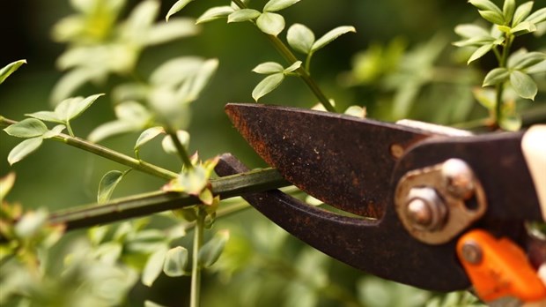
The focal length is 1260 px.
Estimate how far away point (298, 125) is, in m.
0.342
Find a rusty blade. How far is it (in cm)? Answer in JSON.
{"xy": [328, 153], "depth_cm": 34.0}
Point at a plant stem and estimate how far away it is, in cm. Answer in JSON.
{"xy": [179, 147], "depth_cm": 30.0}
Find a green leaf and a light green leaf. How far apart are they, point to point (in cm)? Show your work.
Green leaf: at (74, 107), depth ~ 34.0 cm
Light green leaf: at (26, 128), depth ~ 33.1 cm
Gap in the image plane ~ 1.2 cm
Depth gap = 34.0 - 33.1 = 0.9 cm
Straight-line distance = sqrt(gap in the image plane**2 + depth gap**2) = sqrt(1.2**2 + 0.9**2) = 1.5 cm
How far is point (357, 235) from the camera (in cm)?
33.9
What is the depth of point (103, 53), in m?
0.265
